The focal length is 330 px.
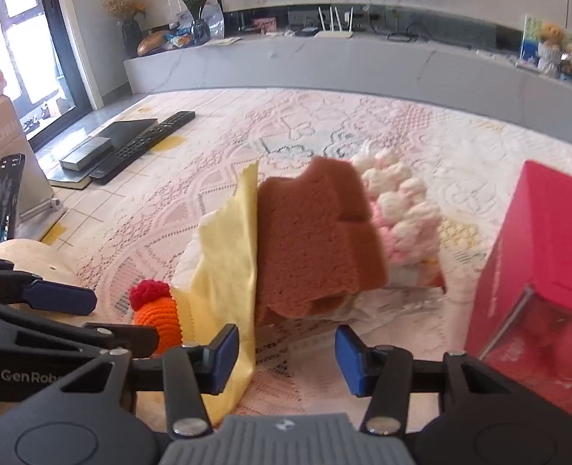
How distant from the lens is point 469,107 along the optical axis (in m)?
1.409

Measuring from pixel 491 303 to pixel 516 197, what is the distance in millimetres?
71

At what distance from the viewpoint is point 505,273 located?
0.157m

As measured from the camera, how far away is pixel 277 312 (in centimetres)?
17.2

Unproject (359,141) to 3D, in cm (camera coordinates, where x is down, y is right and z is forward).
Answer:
(-12.3, 9.7, 42.1)

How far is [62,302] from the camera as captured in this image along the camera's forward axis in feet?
0.583

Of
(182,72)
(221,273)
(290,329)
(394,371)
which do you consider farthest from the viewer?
(182,72)

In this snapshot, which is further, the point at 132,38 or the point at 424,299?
the point at 132,38

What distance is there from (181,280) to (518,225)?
0.254 m

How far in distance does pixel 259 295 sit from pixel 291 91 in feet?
1.691

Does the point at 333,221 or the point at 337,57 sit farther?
the point at 337,57

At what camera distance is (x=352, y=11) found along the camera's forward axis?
1.535 metres

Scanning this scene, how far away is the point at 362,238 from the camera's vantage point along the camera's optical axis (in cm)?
14.5

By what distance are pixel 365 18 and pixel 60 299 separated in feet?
6.388

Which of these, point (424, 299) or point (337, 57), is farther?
point (337, 57)

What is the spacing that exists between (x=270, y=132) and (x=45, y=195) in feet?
1.229

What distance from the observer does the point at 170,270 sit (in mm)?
293

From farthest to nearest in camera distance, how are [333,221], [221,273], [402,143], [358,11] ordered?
[358,11] > [402,143] > [221,273] > [333,221]

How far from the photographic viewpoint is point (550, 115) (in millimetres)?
1184

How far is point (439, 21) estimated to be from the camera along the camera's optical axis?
1.372 m

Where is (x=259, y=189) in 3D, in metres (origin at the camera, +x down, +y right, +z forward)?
(-0.024, -0.015, 0.182)

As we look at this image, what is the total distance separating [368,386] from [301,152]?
36.4 cm

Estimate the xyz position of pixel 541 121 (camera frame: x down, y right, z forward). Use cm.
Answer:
(-59.8, 129.5, 123.4)
